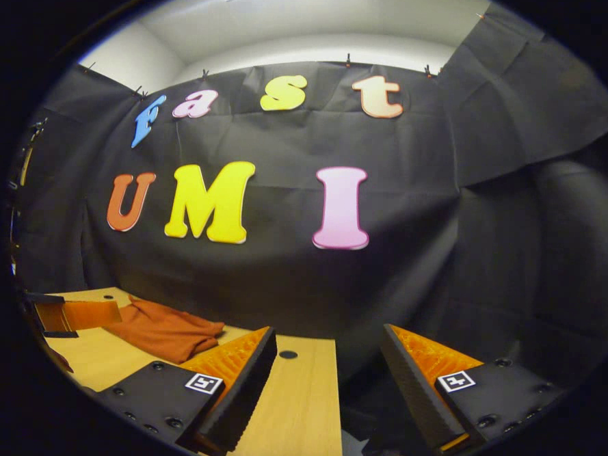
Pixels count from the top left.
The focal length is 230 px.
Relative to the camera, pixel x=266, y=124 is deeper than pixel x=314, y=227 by 10.7 centimetres.
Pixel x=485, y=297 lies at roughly 43.0 centimetres from the camera.
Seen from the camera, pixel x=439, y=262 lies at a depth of 61.6 centimetres.
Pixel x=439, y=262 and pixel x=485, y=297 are 21.6 centimetres apart.
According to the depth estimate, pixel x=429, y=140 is 66.7 centimetres from the camera.
